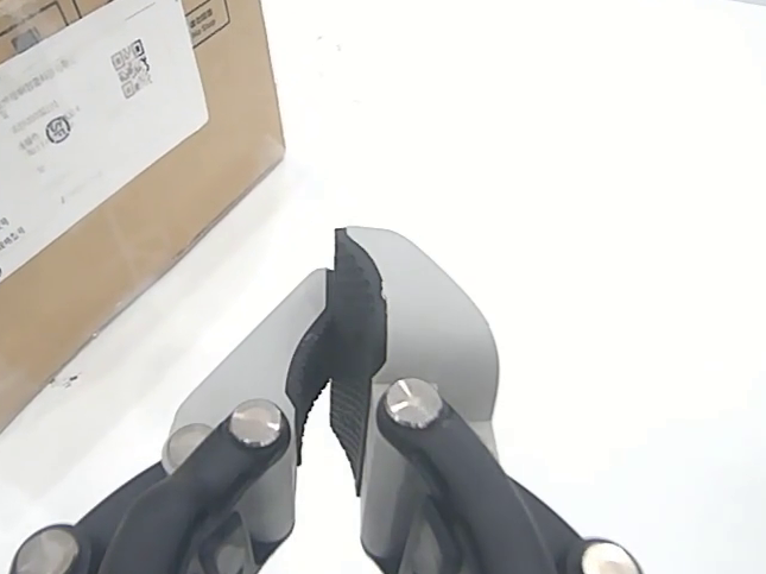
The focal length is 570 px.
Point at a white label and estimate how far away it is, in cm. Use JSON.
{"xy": [6, 162], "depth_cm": 21.2}
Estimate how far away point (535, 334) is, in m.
0.286
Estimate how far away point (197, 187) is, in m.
0.303
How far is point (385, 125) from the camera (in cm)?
37.7
